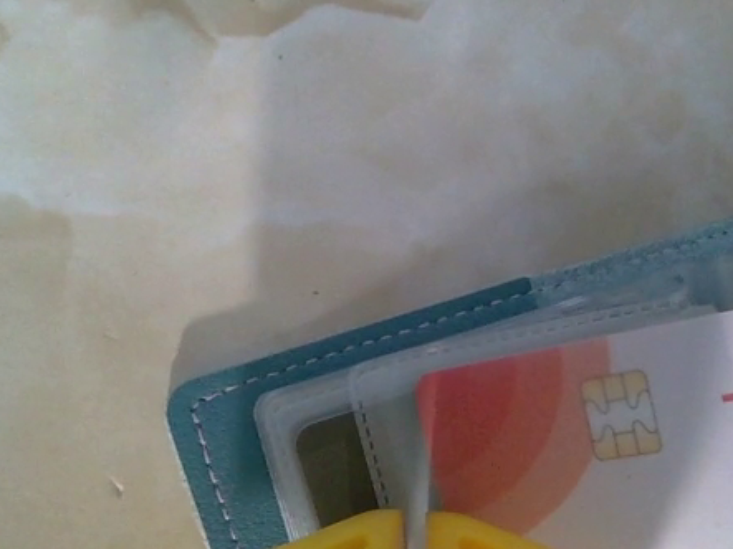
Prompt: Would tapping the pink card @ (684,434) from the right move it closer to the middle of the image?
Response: yes

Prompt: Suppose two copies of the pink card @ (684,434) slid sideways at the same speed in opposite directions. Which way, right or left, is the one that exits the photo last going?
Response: left

